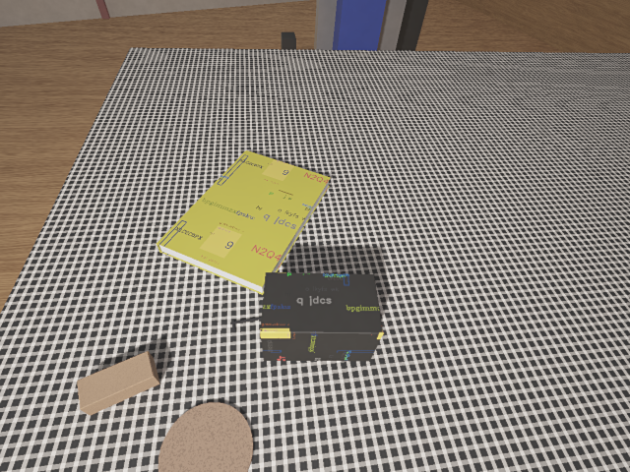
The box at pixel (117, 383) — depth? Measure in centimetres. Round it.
35

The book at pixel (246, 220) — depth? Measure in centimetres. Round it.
51

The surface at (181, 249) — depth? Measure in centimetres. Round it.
47

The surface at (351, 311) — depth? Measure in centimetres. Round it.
36

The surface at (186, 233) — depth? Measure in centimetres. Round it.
48

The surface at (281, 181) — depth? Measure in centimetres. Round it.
57

